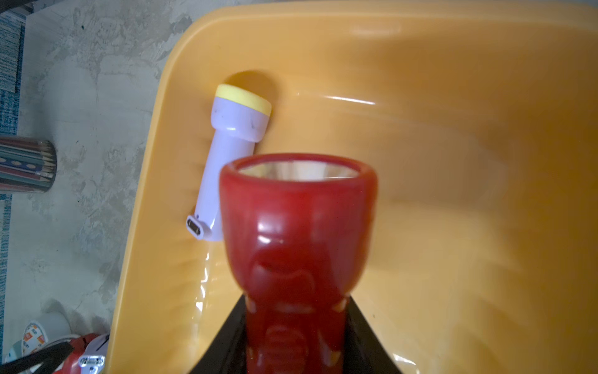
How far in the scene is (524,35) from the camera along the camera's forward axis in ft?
0.290

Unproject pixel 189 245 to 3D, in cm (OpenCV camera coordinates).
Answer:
(-10.9, 5.8, 21.6)

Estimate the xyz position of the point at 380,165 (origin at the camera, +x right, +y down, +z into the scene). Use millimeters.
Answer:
(66, -15, 161)

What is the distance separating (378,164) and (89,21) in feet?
1.526

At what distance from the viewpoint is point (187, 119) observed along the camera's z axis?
0.584 ft

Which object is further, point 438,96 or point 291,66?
point 291,66

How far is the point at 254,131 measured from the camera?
0.172 meters

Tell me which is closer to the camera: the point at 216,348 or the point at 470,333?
the point at 216,348

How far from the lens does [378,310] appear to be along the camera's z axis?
0.523 feet

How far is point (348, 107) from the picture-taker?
0.171 m

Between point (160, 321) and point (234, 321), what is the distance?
191 mm

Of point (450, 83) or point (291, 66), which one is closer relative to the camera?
point (450, 83)

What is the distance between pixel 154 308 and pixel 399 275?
8.69 inches

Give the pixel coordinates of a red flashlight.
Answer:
(297, 227)

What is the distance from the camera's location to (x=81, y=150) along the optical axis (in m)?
0.320

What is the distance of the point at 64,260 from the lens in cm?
33.0

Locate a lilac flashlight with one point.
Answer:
(232,155)

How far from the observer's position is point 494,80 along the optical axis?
0.371 feet

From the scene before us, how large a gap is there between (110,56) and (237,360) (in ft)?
1.326
